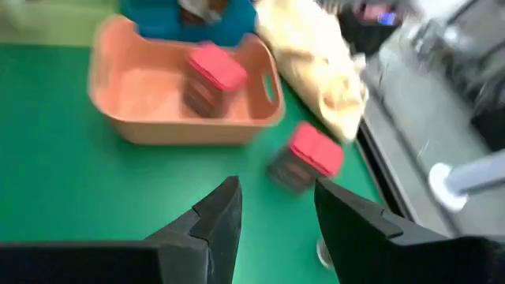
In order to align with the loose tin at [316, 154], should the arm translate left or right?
right
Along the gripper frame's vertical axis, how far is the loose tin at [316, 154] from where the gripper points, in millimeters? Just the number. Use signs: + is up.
-59
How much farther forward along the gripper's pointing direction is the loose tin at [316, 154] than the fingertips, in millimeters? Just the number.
176
